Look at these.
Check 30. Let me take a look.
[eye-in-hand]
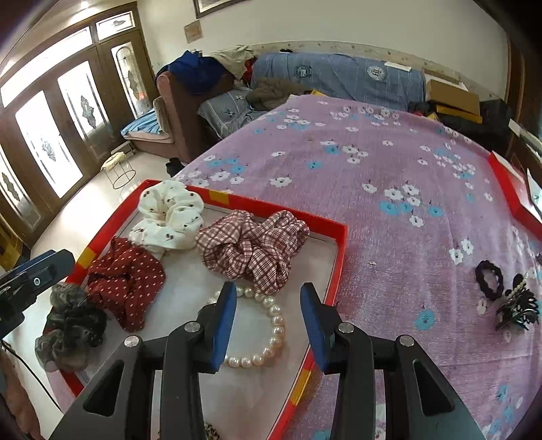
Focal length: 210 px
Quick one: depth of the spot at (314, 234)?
About 19.9 centimeters.
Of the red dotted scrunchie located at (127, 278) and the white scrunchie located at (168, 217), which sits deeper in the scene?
The white scrunchie.
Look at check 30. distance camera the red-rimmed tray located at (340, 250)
About 16.9 centimeters.
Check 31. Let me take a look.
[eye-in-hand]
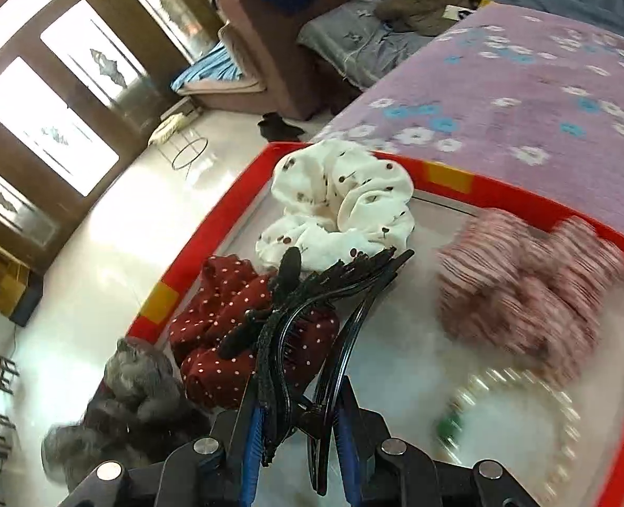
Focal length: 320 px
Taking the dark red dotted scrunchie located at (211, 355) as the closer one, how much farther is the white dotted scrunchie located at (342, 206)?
About 2.6 centimeters.
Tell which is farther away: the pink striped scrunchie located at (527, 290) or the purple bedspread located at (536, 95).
The purple bedspread.
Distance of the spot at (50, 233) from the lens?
About 250.4 centimeters.
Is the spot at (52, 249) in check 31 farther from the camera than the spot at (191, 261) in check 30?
Yes.
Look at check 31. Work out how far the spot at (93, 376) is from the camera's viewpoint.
About 141.8 centimeters.
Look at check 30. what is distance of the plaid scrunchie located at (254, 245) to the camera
About 17.0 centimeters.
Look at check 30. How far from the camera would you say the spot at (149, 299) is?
About 15.9 centimeters.
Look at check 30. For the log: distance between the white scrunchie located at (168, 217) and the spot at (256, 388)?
About 17.5 centimeters.
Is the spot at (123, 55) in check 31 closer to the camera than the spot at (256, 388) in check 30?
No.
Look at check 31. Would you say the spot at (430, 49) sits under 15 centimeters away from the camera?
No.
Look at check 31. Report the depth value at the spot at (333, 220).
About 16.6 centimeters.
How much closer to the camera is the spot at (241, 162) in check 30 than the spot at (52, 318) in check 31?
170.1 centimeters.
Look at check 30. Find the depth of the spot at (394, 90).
About 95.4 centimeters.
